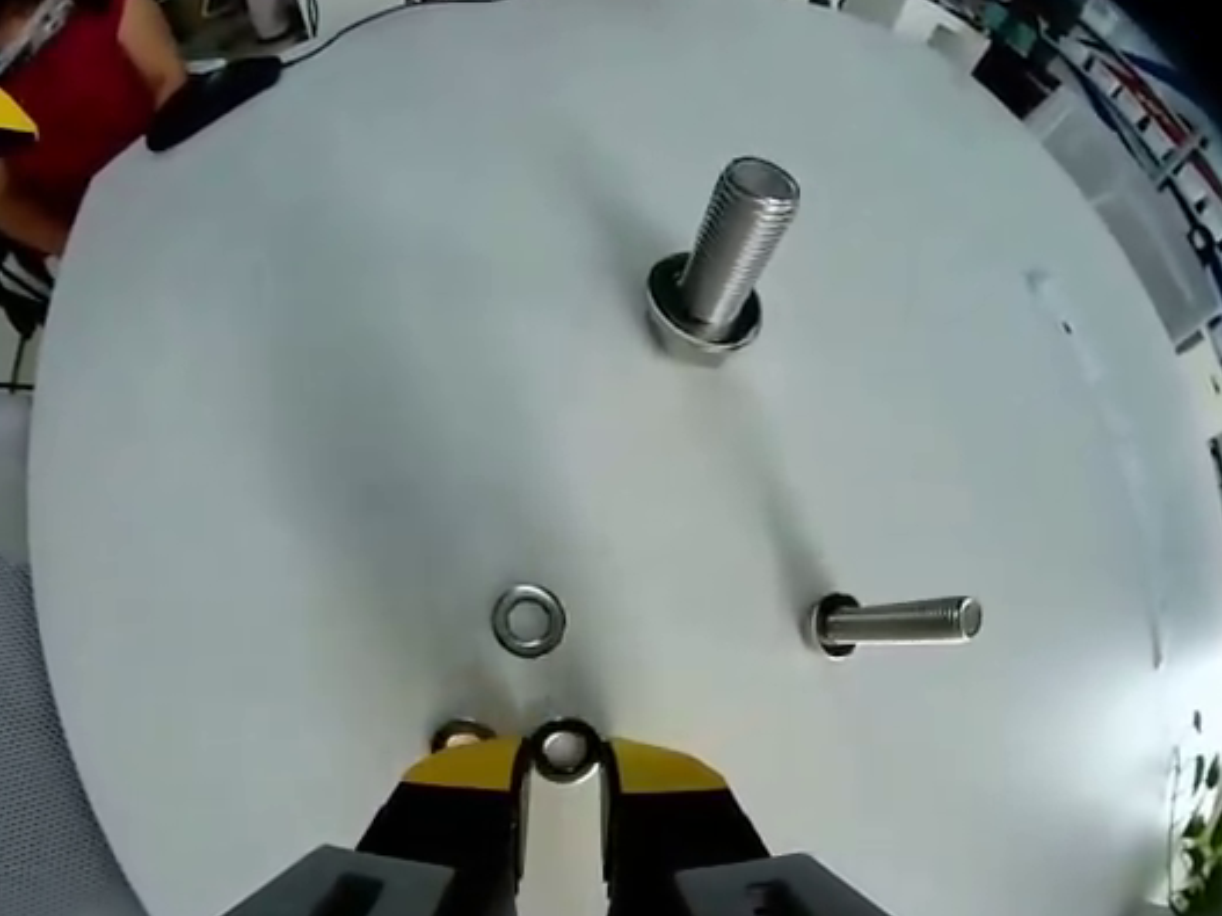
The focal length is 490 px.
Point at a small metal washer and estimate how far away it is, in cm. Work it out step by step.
Location: (525, 592)
Endpoints: (492, 621), (564, 621)
Size in the image = 564 - 492 = 72 px
Real size: about 1.9 cm
Distance = focal length * real size / size in the image = 490 * 1.9 / 72 = 12.9 cm
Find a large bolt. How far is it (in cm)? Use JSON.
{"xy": [703, 311], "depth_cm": 12.5}
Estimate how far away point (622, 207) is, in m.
0.16
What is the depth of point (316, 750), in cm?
12.5
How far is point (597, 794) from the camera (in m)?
0.12
